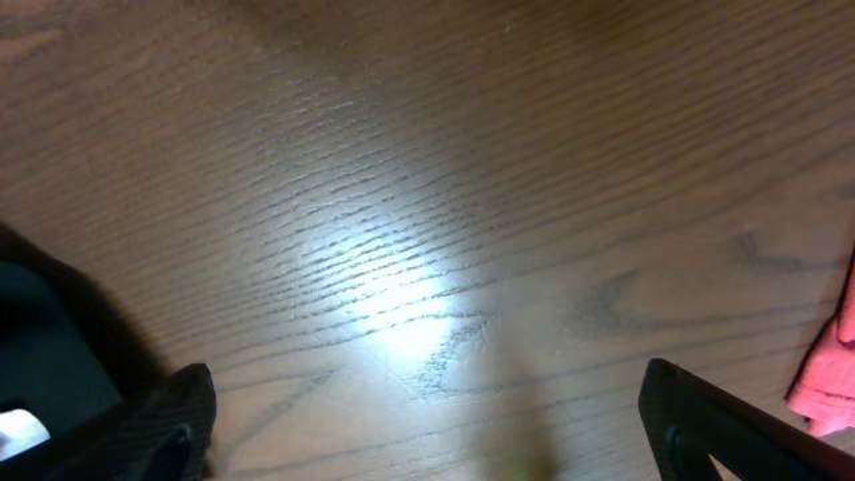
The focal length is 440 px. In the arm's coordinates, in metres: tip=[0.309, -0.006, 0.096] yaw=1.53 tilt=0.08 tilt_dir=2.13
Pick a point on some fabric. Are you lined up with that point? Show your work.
Fabric: pixel (820, 400)
Where the gripper would land: (408, 227)
Gap right in the image ≈ 0.231 m
Gap up in the image ≈ -0.108 m
Image right, in the arm's axes = (cos(yaw), sin(yaw)) = (cos(1.53), sin(1.53)) = (0.041, 0.999)
Image up, in the arm's axes = (-sin(yaw), cos(yaw)) = (-0.999, 0.041)
Move = gap right × image right + gap up × image up = 0.231 × (0.041, 0.999) + (-0.108) × (-0.999, 0.041) = (0.117, 0.226) m
Target = tip + move = (0.309, -0.006) + (0.117, 0.226) = (0.426, 0.220) m
Distance to move = √(0.117² + 0.226²) = 0.254 m
Lined up (within 0.02 m)? 0.254 ≥ 0.02, so no
